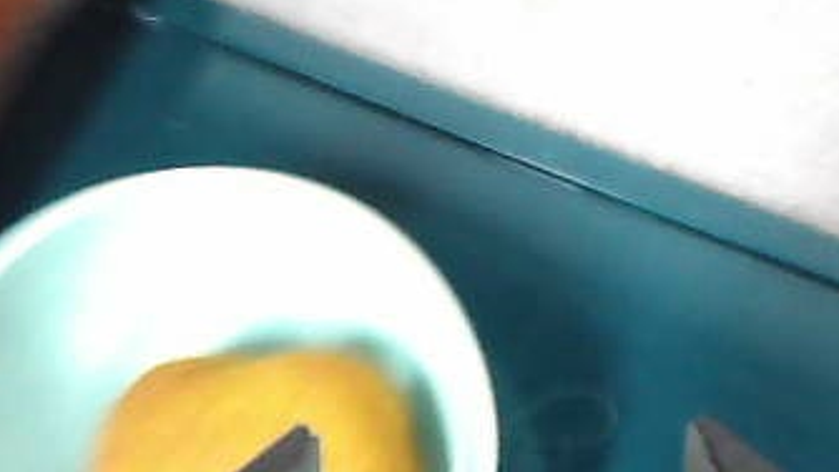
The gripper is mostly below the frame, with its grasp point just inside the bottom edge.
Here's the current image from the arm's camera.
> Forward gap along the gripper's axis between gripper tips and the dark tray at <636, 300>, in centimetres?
Still 14.3 cm.
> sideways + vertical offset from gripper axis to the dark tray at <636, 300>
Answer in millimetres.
Move 33 mm to the right and 52 mm down.
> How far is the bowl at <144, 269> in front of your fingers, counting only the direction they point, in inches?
4.9 in more.
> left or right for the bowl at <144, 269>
Left, I think.
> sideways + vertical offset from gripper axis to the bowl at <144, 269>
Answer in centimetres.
The sideways and vertical offset from the gripper's axis to the bowl at <144, 269> is 7.9 cm to the left and 3.5 cm down.
